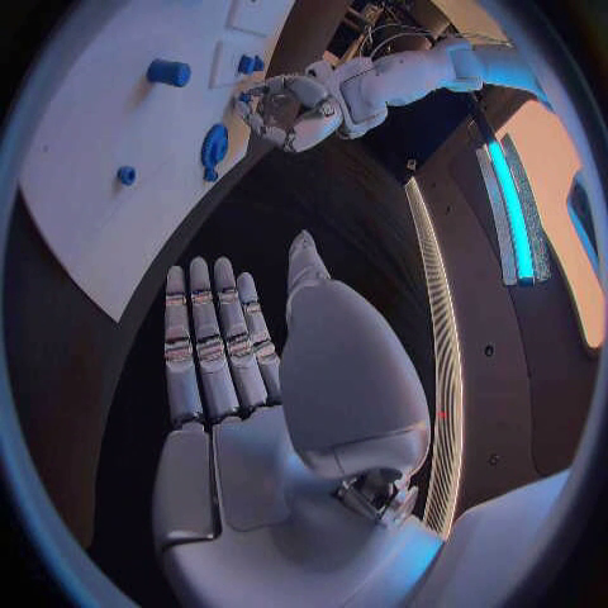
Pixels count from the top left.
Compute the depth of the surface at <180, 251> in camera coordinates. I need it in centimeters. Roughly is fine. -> Roughly 29 cm from the viewpoint.
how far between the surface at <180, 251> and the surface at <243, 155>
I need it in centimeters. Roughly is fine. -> That's roughly 24 cm.
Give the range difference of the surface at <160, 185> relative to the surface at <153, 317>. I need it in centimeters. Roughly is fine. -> Roughly -9 cm.
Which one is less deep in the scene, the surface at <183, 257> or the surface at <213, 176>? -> The surface at <213, 176> is the nearer one.
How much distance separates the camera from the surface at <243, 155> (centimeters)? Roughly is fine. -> Somewhere near 34 cm.
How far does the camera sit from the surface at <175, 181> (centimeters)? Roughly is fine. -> Roughly 17 cm from the viewpoint.
